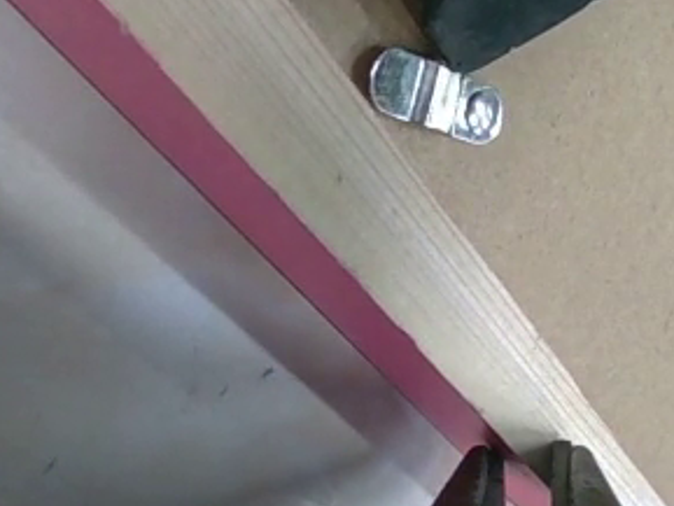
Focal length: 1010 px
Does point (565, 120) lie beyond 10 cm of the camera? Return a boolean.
true
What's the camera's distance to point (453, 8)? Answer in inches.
I'd say 4.8 in.
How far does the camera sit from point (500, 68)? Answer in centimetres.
About 13.8 cm from the camera.
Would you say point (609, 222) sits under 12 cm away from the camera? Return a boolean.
false
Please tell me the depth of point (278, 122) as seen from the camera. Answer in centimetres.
10.5 cm.
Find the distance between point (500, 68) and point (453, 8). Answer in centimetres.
Roughly 2.0 cm in a straight line.
